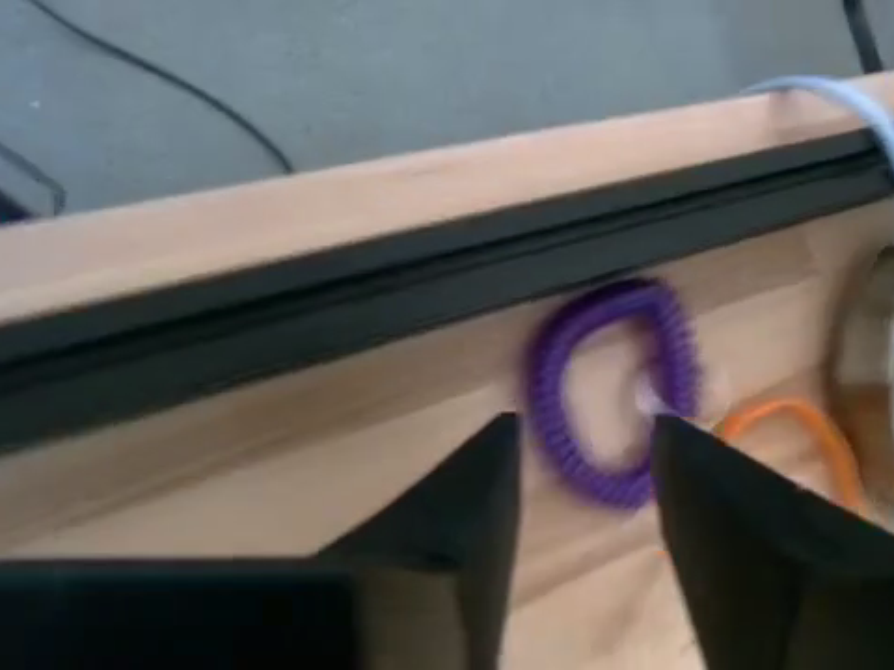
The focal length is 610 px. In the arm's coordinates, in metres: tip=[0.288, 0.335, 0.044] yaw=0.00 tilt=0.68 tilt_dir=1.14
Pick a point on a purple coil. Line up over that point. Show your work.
Purple coil: pixel (639, 300)
Where the gripper would land: (531, 458)
Offset right in the picture: about 0.026 m
Offset up in the picture: about 0.038 m
Picture right, in the arm's axes = (cos(yaw), sin(yaw)) = (cos(0.00), sin(0.00)) = (1.000, 0.000)
Picture up, in the arm's axes = (-sin(yaw), cos(yaw)) = (0.000, 1.000)
Move = offset right * picture right + offset up * picture up = 0.026 * (1.000, 0.000) + 0.038 * (0.000, 1.000) = (0.026, 0.038) m
Target = tip + move = (0.288, 0.335) + (0.026, 0.038) = (0.314, 0.373) m
Length of the move = sqrt(0.026^2 + 0.038^2) = 0.046 m
Already lined up (within 0.02 m)? 0.046 >= 0.02, so no
